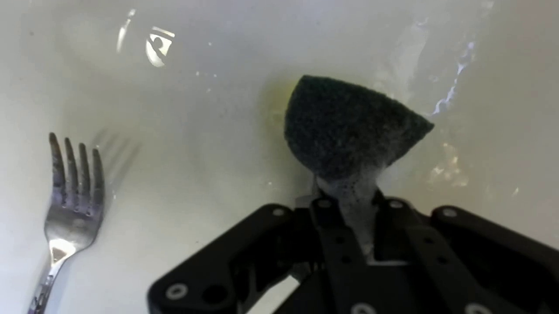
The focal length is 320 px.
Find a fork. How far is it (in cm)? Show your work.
Pixel: (74, 222)
Edges: (44, 223), (98, 230)
Span in pixels = sqrt((98 - 44)^2 + (230 - 223)^2) = 54 px
True span: about 2.8 cm
Distance from the camera = focal length * true span / span in pixels = 320 * 2.8 / 54 = 16.6 cm
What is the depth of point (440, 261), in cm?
8.8
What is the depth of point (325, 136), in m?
0.142
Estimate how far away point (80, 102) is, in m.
0.159
